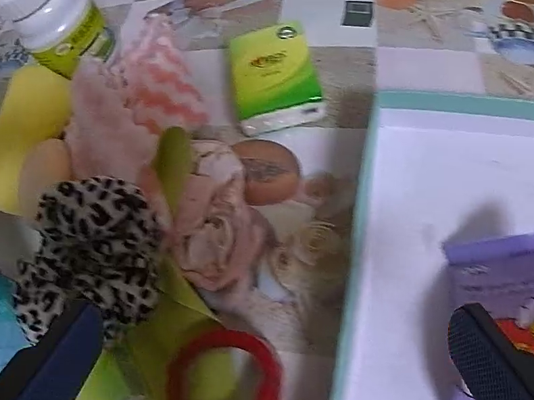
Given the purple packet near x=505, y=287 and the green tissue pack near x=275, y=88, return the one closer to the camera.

The purple packet

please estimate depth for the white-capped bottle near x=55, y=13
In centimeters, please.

About 22.6 cm

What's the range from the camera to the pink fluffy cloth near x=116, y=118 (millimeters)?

About 183 mm

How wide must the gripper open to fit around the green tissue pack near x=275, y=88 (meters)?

About 0.049 m

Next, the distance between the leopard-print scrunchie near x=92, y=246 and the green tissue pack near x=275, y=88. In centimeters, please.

About 12.7 cm

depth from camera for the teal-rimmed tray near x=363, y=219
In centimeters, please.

About 18.1 cm

